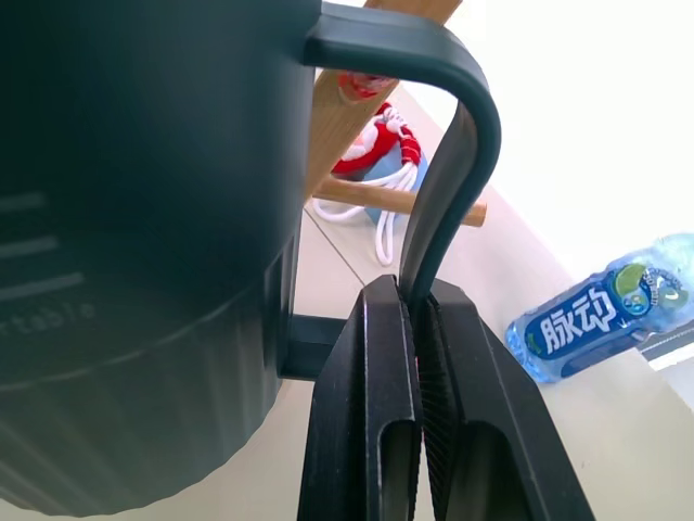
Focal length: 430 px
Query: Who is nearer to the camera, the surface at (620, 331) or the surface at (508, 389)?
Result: the surface at (508, 389)
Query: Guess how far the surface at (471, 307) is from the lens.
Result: 7.6 centimeters
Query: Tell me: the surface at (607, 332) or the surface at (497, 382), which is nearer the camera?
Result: the surface at (497, 382)
